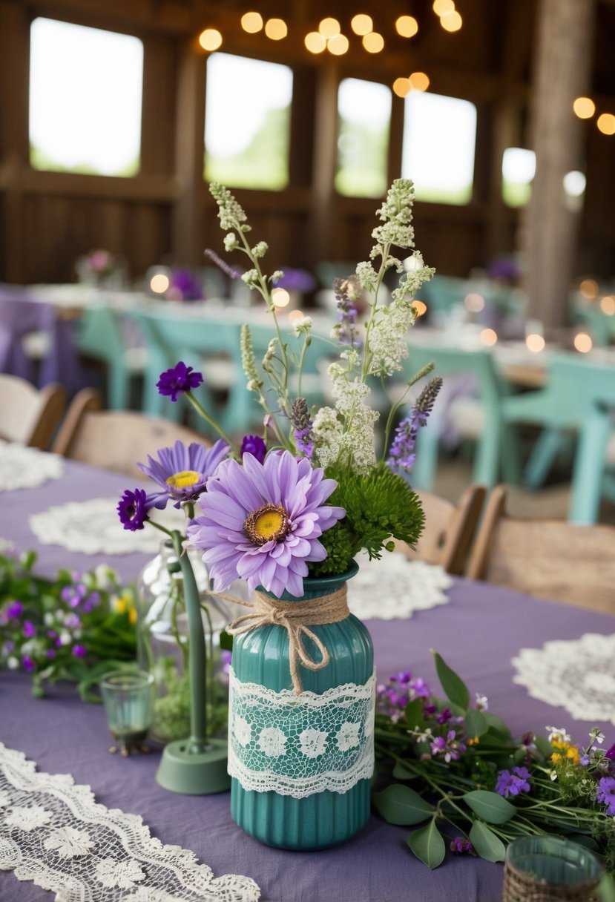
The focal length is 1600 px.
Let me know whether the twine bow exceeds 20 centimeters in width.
Nope.

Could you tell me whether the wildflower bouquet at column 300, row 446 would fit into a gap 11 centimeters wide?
Nope.

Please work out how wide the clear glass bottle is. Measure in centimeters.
6.0 centimeters.

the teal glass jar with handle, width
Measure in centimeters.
9.0 centimeters.

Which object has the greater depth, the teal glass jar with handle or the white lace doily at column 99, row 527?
The white lace doily.

